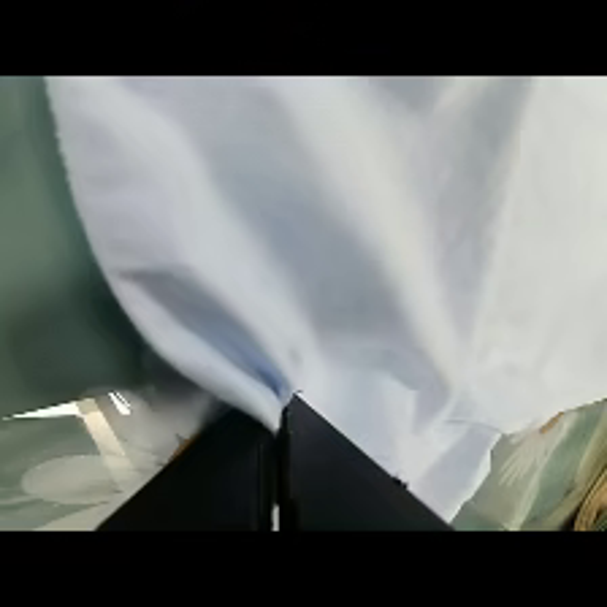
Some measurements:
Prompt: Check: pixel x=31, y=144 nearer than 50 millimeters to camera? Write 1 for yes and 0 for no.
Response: 0

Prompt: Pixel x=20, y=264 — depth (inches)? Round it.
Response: ~5 inches

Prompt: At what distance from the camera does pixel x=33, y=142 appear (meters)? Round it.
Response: ~0.11 meters

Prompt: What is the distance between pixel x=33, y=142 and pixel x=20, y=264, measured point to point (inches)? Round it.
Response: ~1 inch

